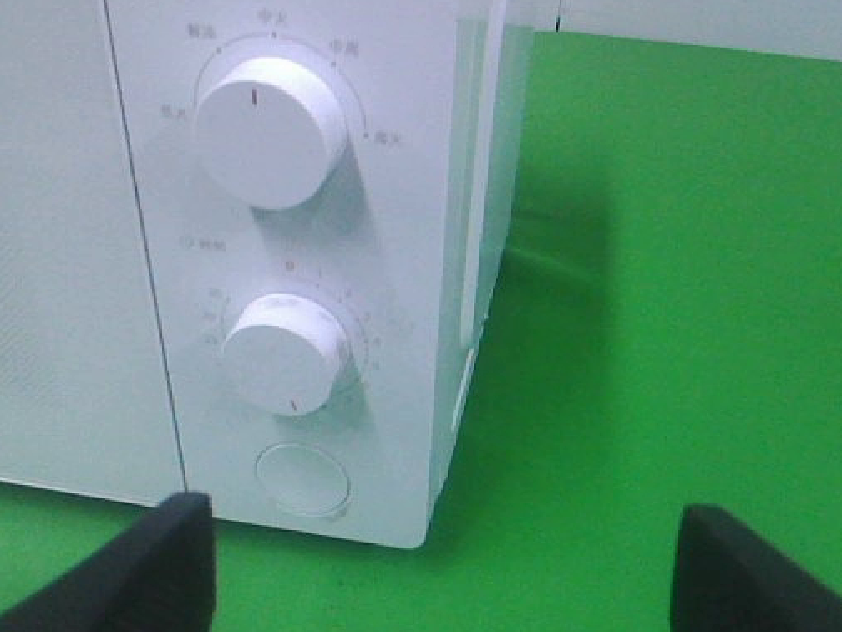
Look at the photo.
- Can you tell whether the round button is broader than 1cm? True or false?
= True
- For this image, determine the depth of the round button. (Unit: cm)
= 30.0
